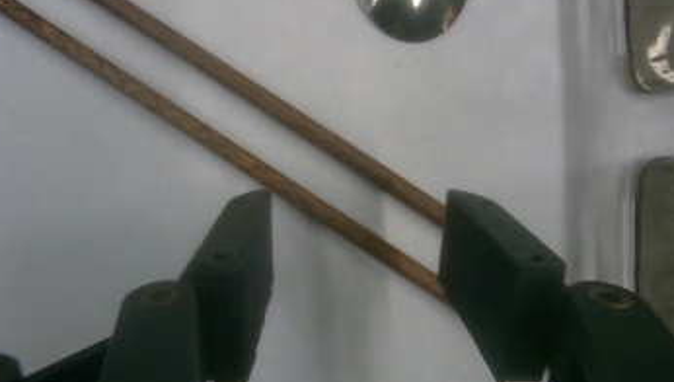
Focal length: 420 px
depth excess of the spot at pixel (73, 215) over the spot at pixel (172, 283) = 50 mm
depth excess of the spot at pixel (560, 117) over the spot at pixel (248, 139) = 22 mm
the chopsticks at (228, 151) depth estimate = 122 mm
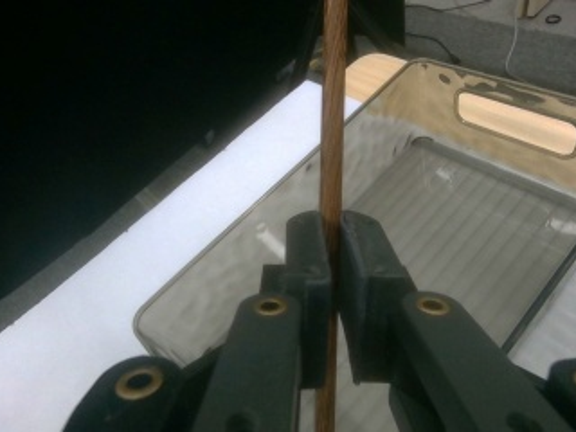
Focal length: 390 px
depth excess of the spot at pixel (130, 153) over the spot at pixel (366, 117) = 800 mm
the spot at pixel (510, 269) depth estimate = 244 mm
